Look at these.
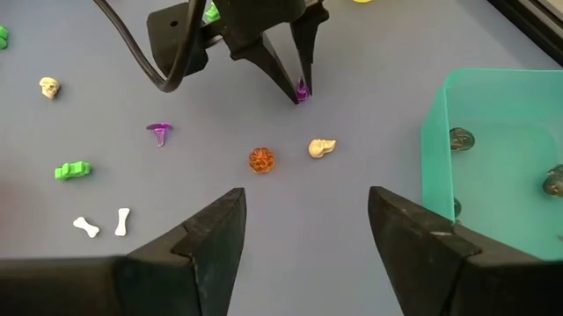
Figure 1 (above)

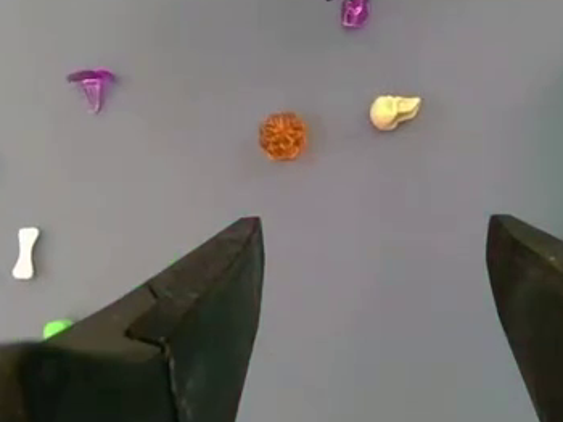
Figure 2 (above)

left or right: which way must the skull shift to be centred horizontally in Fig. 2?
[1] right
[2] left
2

